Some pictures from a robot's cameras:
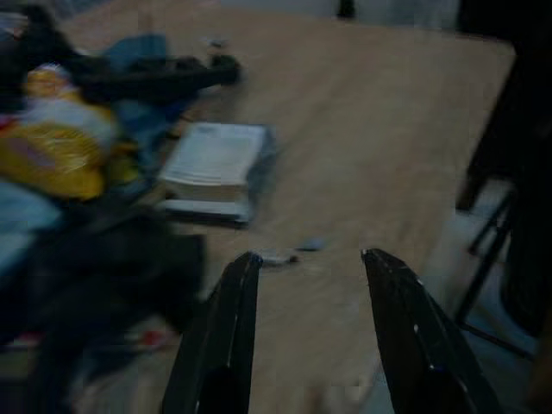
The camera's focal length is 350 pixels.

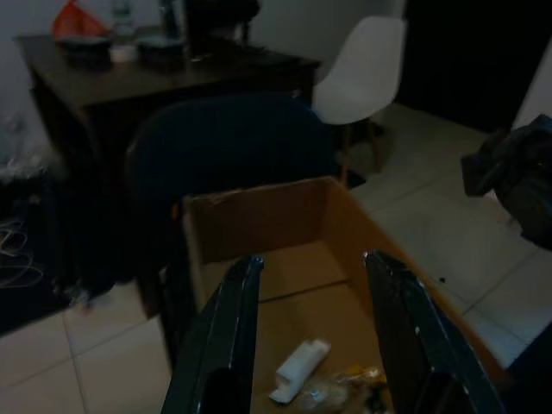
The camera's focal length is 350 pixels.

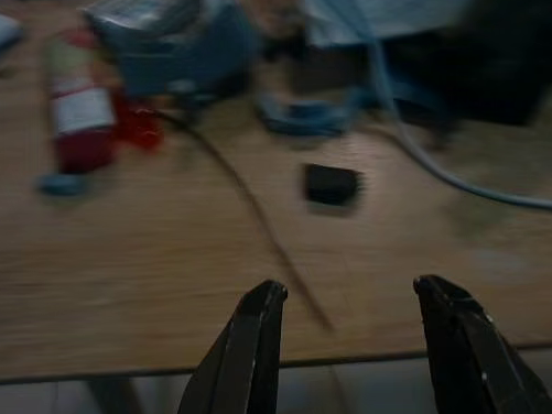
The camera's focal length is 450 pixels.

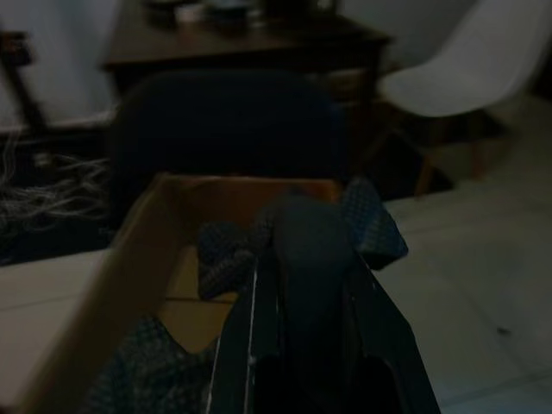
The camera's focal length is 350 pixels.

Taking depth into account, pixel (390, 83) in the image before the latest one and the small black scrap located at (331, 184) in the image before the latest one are 8.0 cm apart.
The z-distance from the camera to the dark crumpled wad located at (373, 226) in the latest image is 10.5 cm.
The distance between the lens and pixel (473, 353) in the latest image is 90.8 cm.
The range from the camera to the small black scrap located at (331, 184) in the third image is 23.6 cm.
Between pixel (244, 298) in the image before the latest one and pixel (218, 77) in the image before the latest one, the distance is 21.6 cm.
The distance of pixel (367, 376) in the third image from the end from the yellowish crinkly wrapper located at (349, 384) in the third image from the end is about 2.9 cm.
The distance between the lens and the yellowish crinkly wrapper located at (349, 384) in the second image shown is 51.9 cm.
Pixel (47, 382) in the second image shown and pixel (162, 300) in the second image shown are 56.2 cm apart.
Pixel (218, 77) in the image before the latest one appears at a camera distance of 28.7 cm.
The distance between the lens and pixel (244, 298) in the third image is 9.8 cm.
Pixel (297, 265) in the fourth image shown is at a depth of 7.9 cm.
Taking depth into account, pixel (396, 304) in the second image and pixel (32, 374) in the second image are 119.0 cm apart.
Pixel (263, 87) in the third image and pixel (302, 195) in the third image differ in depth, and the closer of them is pixel (302, 195) in the third image.
